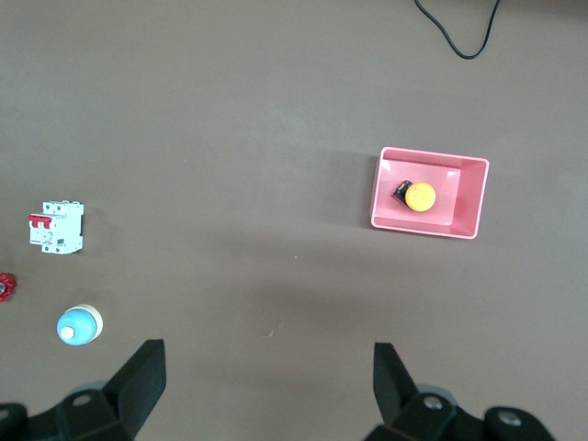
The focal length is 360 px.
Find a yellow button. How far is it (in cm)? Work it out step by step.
Location: (419, 197)
Opposite edges: (405, 197), (435, 197)
Span in the image = 435 - 405 = 30 px
Actual span ≈ 3.9 cm
Depth = focal length × actual span / span in the image = 360 × 3.9 / 30 = 46.8 cm
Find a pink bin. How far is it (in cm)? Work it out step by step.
Location: (456, 176)
Opposite edges: (423, 233), (434, 152)
Span in the image = √((434 - 423)² + (233 - 152)²) = 82 px
Actual span ≈ 11.4 cm
Depth = focal length × actual span / span in the image = 360 × 11.4 / 82 = 50.0 cm
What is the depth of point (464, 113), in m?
0.530
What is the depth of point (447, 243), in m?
0.550
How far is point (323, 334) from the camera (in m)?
0.573
